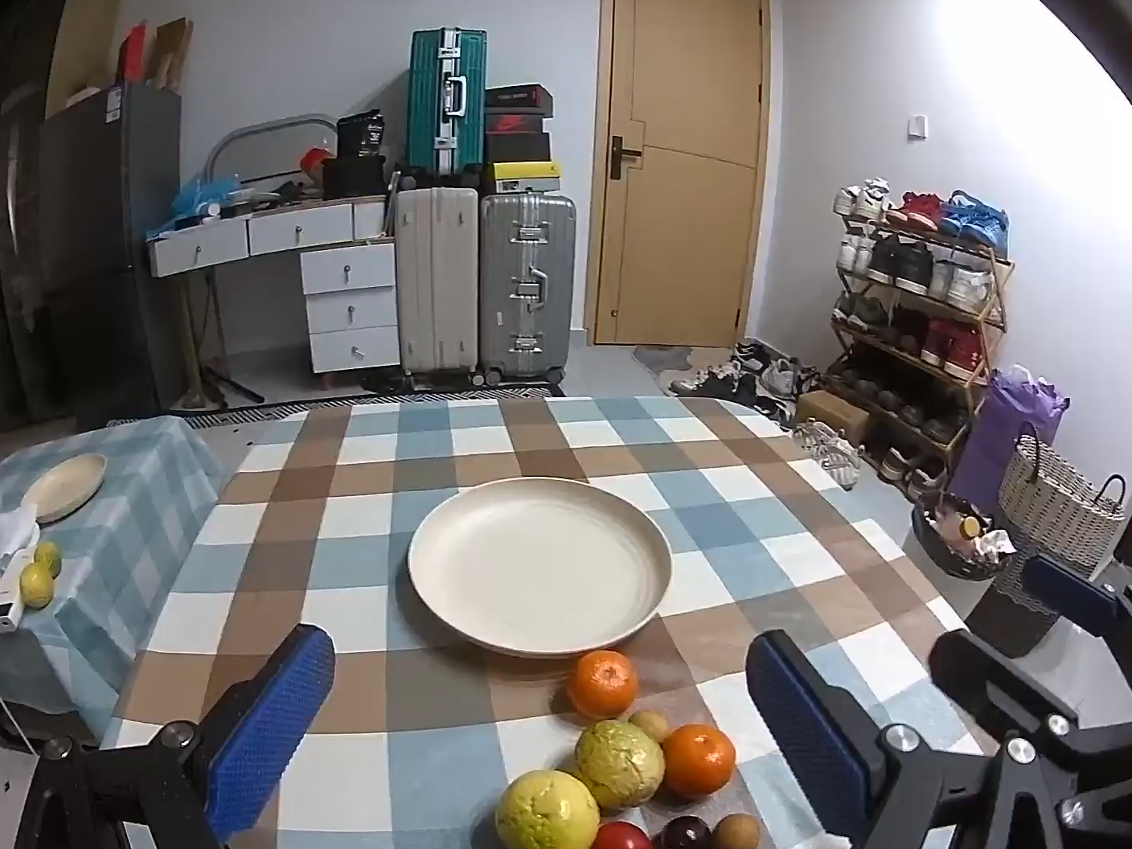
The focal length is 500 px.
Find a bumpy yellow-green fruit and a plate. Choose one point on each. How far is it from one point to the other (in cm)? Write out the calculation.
Bumpy yellow-green fruit: at (549, 818), depth ≈ 17.9 cm
Plate: at (535, 568), depth ≈ 38.0 cm
Difference across the image ≈ 8.1 cm
Depth difference = 38.0 - 17.9 = 20.1 cm
Distance = sqrt(difference across the image^2 + depth difference^2) = sqrt(8.1^2 + 20.1^2) = 21.7 cm
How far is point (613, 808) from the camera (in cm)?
20.8
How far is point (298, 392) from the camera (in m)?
1.767
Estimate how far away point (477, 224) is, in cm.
156.0
